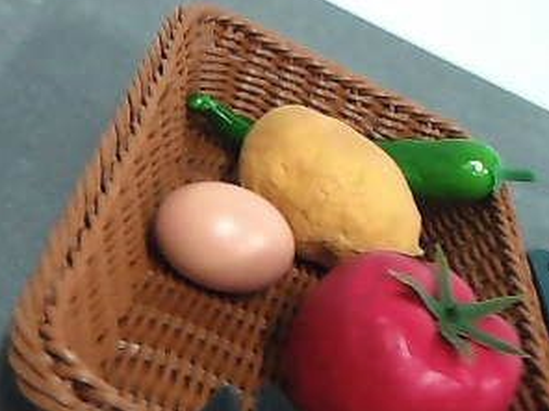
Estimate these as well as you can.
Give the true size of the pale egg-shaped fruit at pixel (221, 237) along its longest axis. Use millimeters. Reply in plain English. Measured end to end, the pale egg-shaped fruit at pixel (221, 237) is approximately 59 mm.
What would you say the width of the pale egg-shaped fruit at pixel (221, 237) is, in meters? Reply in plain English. From the image, the width of the pale egg-shaped fruit at pixel (221, 237) is estimated at 0.042 m.
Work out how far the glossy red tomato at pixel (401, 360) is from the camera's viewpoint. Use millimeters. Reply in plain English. Seen from the camera, the glossy red tomato at pixel (401, 360) lies at a depth of 274 mm.
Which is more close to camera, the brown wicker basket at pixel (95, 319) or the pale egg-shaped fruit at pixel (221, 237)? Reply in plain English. Between the brown wicker basket at pixel (95, 319) and the pale egg-shaped fruit at pixel (221, 237), the one that comes first in depth is the brown wicker basket.
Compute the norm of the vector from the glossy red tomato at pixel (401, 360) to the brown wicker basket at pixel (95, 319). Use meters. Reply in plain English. The distance from the glossy red tomato at pixel (401, 360) to the brown wicker basket at pixel (95, 319) is 0.102 m.
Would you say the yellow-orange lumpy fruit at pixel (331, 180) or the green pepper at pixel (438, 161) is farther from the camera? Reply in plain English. Comparing the green pepper at pixel (438, 161) and the yellow-orange lumpy fruit at pixel (331, 180), the more distant object is the green pepper.
